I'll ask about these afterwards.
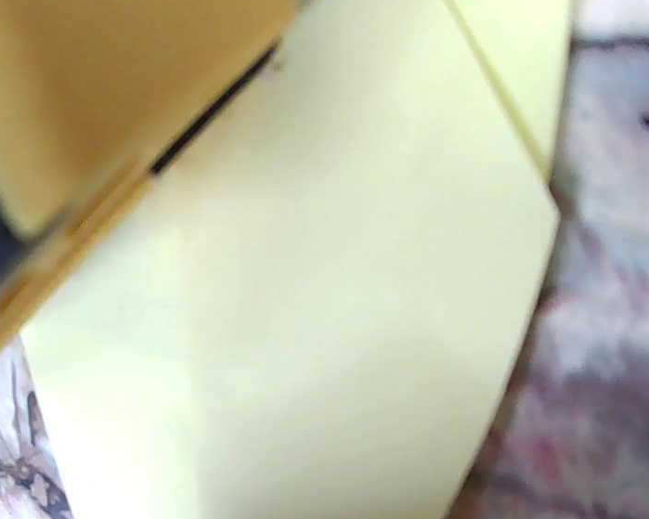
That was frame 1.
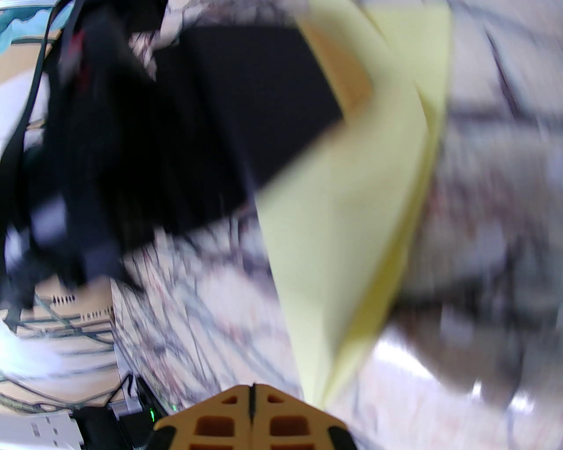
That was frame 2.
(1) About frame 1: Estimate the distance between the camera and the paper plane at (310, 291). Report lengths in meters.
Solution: 0.069
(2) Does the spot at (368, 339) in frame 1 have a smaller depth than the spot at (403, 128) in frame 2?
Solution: yes
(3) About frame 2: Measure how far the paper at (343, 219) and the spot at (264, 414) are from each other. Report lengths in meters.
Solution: 0.083
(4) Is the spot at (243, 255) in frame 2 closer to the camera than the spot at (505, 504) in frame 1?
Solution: no
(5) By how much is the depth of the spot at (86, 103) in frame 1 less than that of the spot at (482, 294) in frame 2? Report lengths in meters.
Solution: 0.043
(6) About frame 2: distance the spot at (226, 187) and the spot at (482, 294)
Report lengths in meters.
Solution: 0.090
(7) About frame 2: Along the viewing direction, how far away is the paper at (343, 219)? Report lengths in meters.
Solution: 0.121
